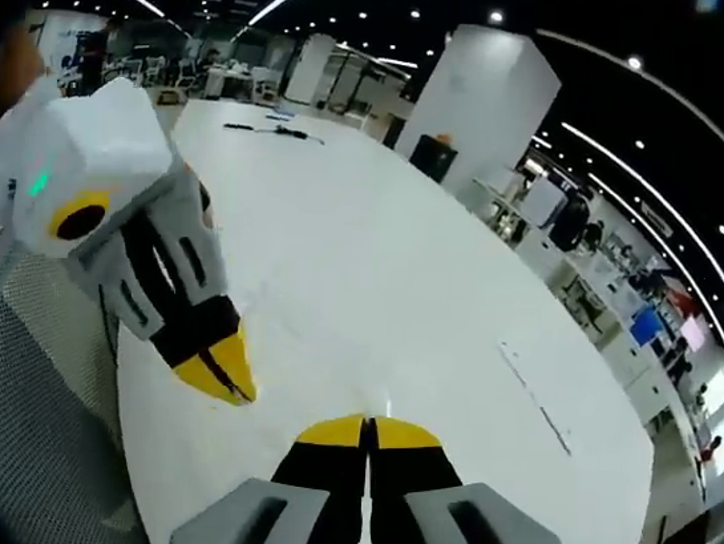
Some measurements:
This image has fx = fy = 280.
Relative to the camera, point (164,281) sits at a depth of 13cm.
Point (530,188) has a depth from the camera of 202cm.
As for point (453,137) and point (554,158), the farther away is point (554,158).
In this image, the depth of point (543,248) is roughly 190cm.
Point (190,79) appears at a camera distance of 307cm.
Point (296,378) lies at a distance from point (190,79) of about 500cm.
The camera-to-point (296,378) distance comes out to 28cm.
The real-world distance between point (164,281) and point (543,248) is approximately 236cm.
